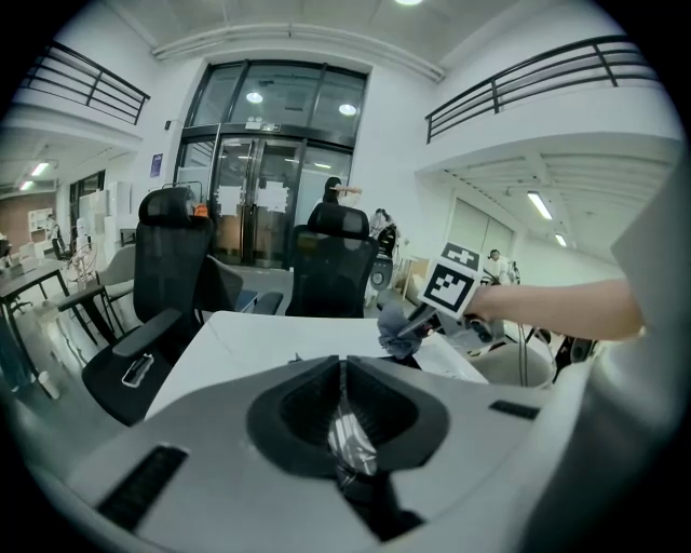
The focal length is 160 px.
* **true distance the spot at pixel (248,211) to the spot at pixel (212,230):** 8.5 feet.
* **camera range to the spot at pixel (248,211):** 8.6 feet.
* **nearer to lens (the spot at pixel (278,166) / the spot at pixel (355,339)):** The spot at pixel (355,339).
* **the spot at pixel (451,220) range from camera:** 10.4 feet.
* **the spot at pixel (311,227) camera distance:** 2.9 feet.
